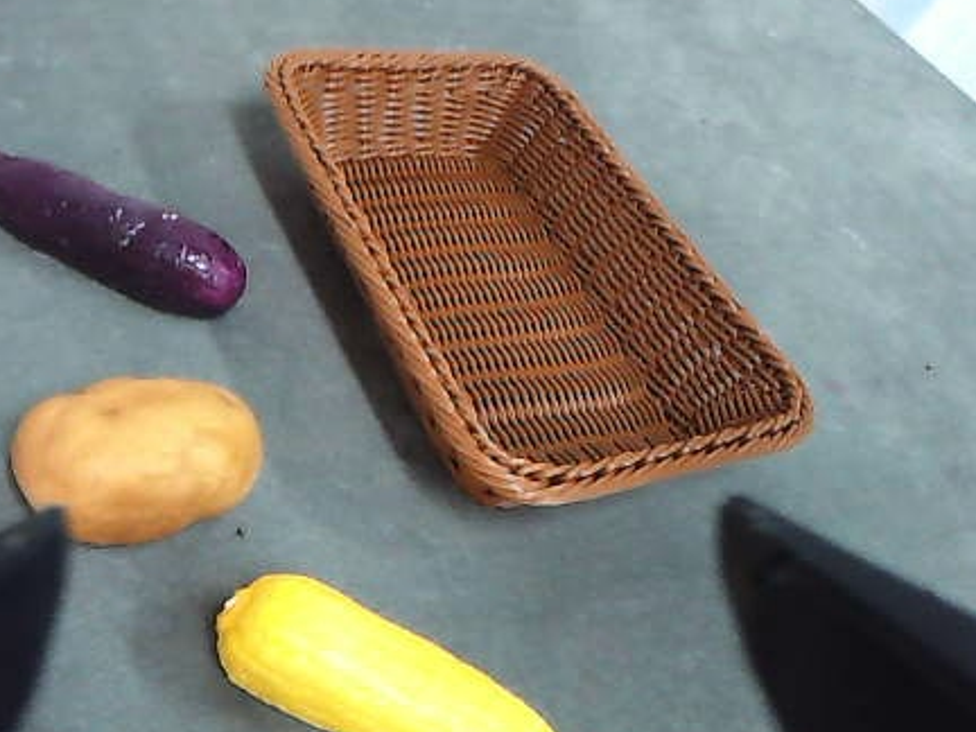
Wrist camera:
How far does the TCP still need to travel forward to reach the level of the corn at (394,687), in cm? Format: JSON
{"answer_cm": 16.7}
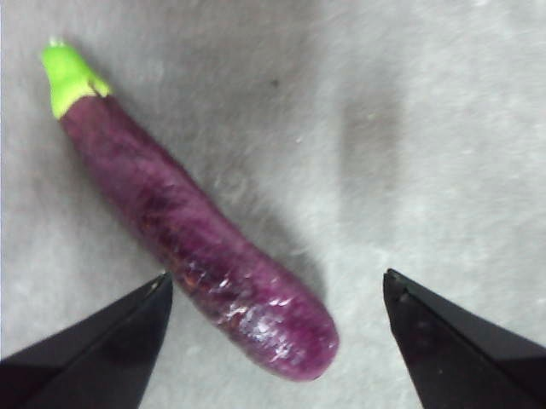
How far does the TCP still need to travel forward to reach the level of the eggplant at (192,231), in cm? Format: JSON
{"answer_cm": 2.1}
